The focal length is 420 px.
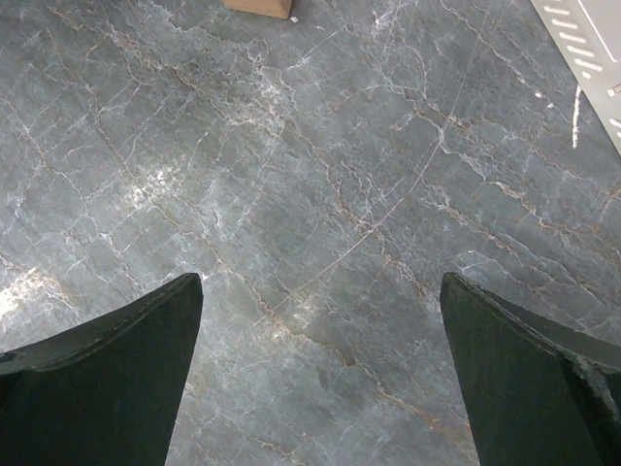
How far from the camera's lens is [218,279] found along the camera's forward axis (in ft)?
0.681

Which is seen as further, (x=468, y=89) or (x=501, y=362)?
(x=468, y=89)

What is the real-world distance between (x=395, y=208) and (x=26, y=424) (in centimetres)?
15.8

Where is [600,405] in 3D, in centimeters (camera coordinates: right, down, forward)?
(4.4, 2.6, 6.2)

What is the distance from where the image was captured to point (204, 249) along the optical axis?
208 mm

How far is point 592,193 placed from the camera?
180 mm

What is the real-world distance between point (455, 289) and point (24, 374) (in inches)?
4.36

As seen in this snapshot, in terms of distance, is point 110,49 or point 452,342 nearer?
point 452,342

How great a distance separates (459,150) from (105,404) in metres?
0.165

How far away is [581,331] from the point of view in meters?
0.184

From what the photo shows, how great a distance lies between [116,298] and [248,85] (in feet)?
0.411

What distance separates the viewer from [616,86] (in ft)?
0.516

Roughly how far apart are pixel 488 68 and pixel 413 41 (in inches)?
1.39

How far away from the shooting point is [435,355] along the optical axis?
0.195 metres

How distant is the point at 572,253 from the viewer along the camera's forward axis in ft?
0.599

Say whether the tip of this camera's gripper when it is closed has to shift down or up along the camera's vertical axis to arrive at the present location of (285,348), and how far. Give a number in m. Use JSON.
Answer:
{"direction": "down", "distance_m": 0.039}

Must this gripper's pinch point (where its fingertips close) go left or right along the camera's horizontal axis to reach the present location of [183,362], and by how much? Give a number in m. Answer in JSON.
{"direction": "left", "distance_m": 0.043}

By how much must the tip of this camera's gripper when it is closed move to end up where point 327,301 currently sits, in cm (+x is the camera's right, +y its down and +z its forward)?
(0.5, 1.5, 5.1)

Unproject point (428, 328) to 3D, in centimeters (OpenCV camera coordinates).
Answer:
(5.5, 4.5, 19.4)

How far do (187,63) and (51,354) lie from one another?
0.531ft

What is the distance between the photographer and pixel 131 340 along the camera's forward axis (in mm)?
96

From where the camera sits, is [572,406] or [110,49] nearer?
[572,406]

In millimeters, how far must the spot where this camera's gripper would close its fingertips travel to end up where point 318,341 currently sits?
63

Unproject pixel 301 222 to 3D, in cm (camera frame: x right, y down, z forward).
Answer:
(-0.4, -0.5, 20.0)

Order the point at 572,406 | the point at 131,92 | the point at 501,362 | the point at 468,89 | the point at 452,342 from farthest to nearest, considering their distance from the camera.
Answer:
the point at 131,92, the point at 468,89, the point at 452,342, the point at 501,362, the point at 572,406

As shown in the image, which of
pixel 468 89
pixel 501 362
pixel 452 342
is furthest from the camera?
pixel 468 89

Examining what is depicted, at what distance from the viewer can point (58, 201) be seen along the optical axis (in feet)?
0.713
